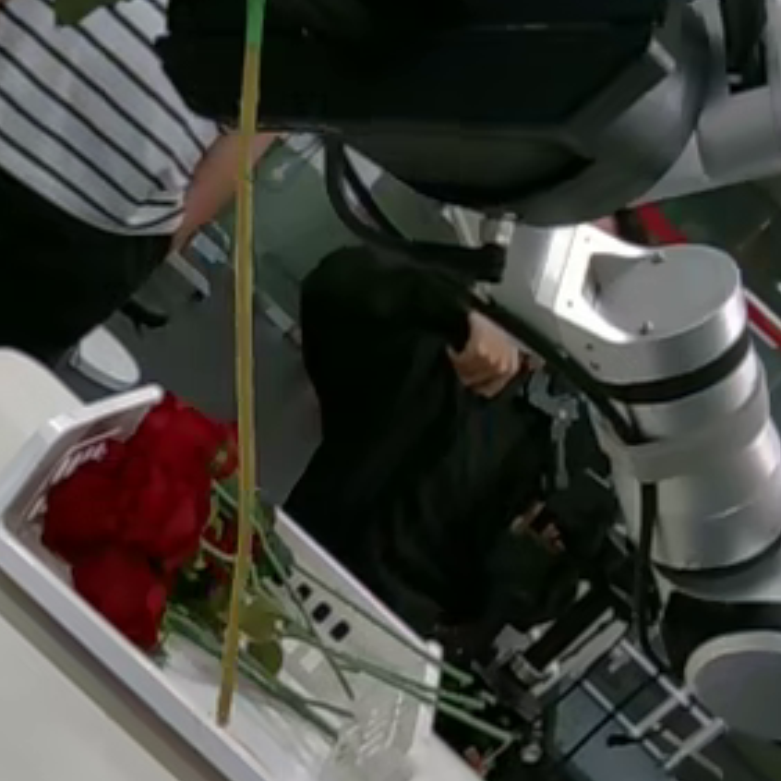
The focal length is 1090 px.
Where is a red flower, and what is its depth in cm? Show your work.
Position in the image: (128, 594)
Opposite edges: (89, 555), (163, 623)
Apparent size = sqrt((163 - 89)^2 + (623 - 555)^2) = 100 px
True size ≈ 7.6 cm
Depth = focal length * true size / apparent size = 1090 * 7.6 / 100 = 82.8 cm
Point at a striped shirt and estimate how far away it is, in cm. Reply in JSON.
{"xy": [98, 120], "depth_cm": 129.6}
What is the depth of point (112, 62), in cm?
126.9
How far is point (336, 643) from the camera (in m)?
1.02
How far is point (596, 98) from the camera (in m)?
0.22
